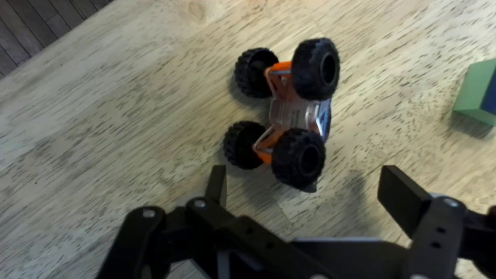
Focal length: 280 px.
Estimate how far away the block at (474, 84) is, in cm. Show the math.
Actual span ≈ 3.4 cm
Opposite edges: (474, 63), (474, 118)
Span in the image = 118 - 63 = 55 px
Distance from the camera = focal length * actual span / span in the image = 280 * 3.4 / 55 = 17.3 cm
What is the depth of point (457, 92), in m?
0.180
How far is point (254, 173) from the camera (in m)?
0.174
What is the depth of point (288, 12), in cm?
16.8
